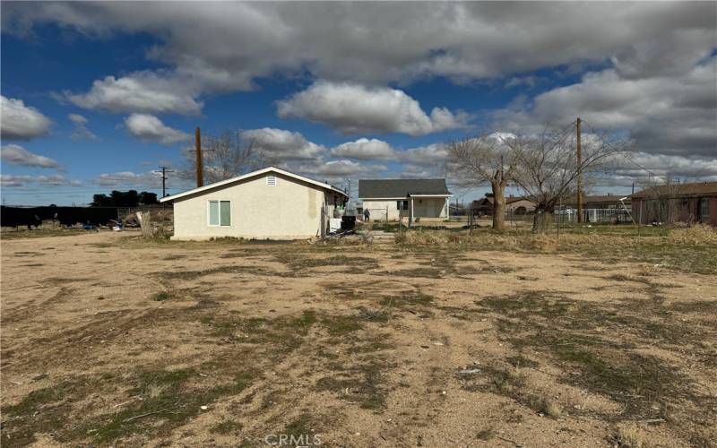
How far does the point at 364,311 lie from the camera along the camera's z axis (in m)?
6.70

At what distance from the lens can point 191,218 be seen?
2056 cm

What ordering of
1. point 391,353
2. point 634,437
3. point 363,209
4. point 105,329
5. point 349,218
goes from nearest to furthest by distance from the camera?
point 634,437
point 391,353
point 105,329
point 349,218
point 363,209

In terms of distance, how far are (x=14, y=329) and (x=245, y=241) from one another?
1392cm

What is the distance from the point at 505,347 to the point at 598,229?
880 inches

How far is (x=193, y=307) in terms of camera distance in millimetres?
6973

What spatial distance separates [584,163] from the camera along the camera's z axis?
19.9 m

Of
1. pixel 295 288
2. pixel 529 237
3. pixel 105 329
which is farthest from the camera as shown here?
pixel 529 237

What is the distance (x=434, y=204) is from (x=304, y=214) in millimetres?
23513

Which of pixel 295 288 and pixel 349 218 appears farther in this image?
pixel 349 218

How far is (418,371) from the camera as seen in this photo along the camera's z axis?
170 inches

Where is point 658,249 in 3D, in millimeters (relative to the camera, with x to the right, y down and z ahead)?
(10154, 865, 14805)

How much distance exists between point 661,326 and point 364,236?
13.1 meters

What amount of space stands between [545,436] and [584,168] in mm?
19660

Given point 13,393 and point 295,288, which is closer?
point 13,393

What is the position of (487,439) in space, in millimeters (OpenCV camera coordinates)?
(898, 1505, 3053)

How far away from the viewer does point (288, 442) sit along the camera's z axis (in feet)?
9.93

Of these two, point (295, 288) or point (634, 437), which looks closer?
point (634, 437)

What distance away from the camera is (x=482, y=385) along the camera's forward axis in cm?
395

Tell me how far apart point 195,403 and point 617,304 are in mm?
6538

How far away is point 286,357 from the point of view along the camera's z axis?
15.5ft

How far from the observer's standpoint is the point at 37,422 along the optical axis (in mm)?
3352

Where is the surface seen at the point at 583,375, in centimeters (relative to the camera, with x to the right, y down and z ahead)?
(214, 144, 414)
